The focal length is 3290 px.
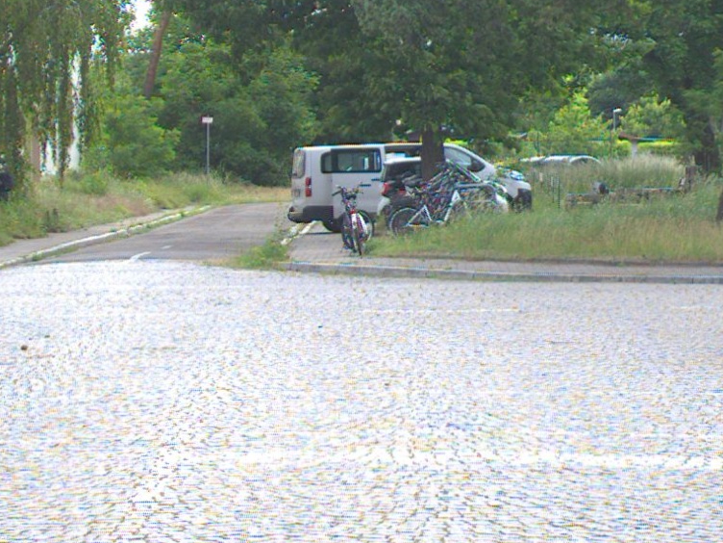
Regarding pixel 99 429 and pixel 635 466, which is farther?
pixel 99 429

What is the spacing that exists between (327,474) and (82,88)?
56847 millimetres

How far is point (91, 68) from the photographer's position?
73157mm

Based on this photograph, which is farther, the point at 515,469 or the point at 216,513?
the point at 515,469

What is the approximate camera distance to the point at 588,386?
838 inches

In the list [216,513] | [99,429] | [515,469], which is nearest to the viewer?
[216,513]

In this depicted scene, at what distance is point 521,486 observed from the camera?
15.2 m

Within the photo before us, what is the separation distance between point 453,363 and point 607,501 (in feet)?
29.8

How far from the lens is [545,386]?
2131cm

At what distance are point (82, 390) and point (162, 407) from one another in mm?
1870

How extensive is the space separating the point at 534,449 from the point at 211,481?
2286 millimetres

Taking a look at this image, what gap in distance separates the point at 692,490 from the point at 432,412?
4.15m

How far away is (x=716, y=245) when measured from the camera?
43.0 m

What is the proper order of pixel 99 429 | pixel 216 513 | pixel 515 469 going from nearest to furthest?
pixel 216 513 < pixel 515 469 < pixel 99 429

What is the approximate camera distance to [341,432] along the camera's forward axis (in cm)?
1803

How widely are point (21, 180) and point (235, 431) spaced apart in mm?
51234

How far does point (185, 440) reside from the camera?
17800 mm

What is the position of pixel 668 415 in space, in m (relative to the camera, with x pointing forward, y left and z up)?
(19.24, -1.80, -0.83)

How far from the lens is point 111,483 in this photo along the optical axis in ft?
51.1

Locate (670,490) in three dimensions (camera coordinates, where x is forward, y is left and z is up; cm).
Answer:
(1518, -143, -100)

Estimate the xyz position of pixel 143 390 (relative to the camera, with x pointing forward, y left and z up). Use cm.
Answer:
(2114, 139, -76)

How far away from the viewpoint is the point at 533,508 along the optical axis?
14344 millimetres
